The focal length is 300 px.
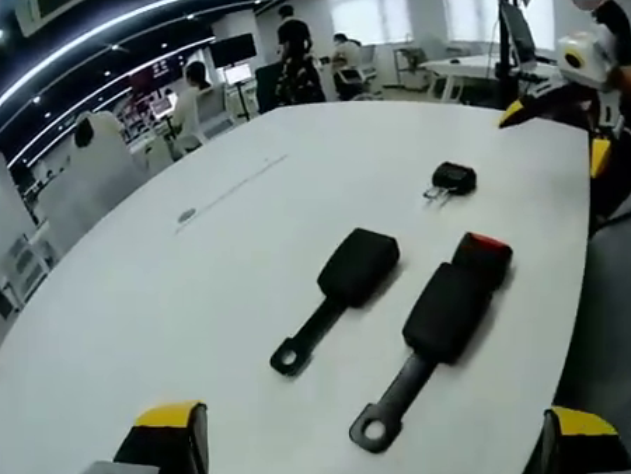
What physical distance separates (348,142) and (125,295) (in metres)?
0.506

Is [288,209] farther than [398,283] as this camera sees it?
Yes

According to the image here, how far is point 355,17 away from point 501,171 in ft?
16.803

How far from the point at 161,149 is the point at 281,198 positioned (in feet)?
9.690

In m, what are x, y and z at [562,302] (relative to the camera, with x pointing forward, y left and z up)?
(0.188, -0.214, -0.054)

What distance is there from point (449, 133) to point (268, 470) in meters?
0.600

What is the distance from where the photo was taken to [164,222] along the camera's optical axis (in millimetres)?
560

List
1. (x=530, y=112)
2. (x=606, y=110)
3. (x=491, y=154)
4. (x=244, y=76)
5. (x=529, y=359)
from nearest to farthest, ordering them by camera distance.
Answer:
1. (x=529, y=359)
2. (x=606, y=110)
3. (x=530, y=112)
4. (x=491, y=154)
5. (x=244, y=76)

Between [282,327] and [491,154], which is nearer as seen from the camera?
[282,327]

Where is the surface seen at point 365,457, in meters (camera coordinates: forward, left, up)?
(0.155, -0.026, -0.145)

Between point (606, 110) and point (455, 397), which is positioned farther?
point (606, 110)

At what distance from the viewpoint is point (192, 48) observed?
4625 mm

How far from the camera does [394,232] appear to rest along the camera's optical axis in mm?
326

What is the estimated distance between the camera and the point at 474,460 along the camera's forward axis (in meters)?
0.127

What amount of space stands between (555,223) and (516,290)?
12.8 centimetres

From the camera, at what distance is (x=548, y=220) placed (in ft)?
0.877

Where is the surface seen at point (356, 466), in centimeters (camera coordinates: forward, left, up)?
(15.2, -2.0, -15.0)

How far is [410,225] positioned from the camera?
1.073 feet

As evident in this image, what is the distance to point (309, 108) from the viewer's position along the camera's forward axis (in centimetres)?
98.2

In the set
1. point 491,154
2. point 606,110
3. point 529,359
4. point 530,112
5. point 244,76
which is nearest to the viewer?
point 529,359

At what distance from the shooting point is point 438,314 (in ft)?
0.639

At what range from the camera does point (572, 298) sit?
18.6cm

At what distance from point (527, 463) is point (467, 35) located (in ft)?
15.072
